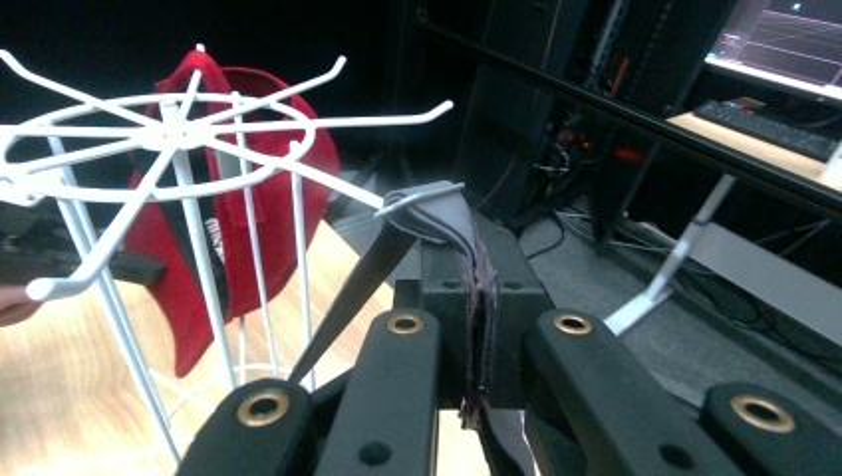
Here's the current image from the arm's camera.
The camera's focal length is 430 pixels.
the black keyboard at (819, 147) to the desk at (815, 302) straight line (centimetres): 51
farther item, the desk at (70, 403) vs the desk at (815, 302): desk at (815, 302)
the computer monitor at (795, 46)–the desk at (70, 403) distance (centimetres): 159
